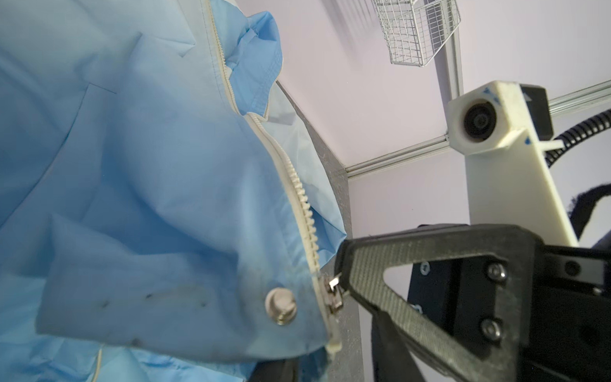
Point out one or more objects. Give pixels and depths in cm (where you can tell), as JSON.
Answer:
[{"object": "white zipper", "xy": [300, 210], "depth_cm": 8.8}, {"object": "silver snap", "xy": [281, 305]}]

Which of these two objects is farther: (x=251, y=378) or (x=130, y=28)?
(x=130, y=28)

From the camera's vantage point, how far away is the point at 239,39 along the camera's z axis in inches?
14.18

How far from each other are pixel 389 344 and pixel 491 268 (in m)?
0.05

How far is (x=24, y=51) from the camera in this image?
210 mm

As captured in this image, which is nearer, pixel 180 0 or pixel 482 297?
pixel 482 297

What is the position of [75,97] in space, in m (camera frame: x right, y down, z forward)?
(-0.185, -0.072, 0.230)

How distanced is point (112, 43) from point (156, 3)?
0.161 ft

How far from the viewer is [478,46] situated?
1.797 ft

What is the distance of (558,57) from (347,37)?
1.681 ft

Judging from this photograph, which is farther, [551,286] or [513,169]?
[513,169]

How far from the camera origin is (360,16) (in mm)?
527

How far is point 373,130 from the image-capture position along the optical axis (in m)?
0.79

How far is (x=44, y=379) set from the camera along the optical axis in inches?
7.39

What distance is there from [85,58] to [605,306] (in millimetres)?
345

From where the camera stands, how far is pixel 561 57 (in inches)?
21.96

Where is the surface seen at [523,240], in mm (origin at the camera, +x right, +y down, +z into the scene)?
(82, 17, 91)

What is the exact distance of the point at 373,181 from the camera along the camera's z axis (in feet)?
2.96
